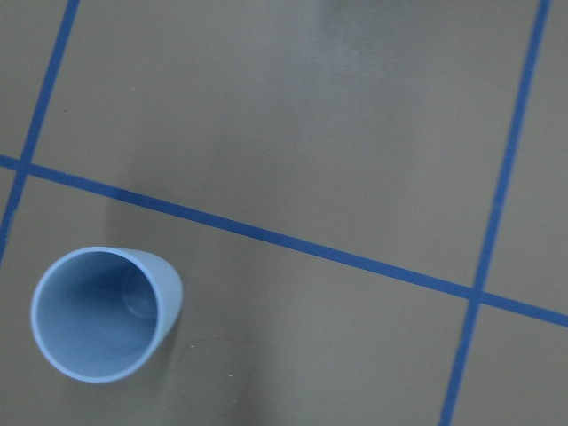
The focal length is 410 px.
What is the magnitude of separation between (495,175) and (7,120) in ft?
1.365

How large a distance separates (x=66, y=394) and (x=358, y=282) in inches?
10.31

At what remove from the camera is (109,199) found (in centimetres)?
34.4

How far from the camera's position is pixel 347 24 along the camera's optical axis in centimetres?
34.9

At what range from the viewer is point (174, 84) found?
34.7 centimetres

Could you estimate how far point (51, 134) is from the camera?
34.5 centimetres

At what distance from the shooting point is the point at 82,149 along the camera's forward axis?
0.345 m

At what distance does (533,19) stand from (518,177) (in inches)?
5.44

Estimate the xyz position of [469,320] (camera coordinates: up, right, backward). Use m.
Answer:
(-0.092, 0.156, -0.345)

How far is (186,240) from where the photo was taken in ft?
1.129

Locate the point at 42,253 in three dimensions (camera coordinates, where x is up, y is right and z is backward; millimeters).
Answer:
(-35, -203, -342)

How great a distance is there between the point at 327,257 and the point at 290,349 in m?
0.083

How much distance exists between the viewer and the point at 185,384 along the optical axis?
0.342 metres

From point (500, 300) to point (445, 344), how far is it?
2.36 inches

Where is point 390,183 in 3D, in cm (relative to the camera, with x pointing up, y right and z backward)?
(2.4, 9.0, -34.7)

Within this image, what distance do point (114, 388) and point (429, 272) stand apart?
11.07 inches

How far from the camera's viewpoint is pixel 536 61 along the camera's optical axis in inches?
13.75

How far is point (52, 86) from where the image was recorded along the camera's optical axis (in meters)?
0.346
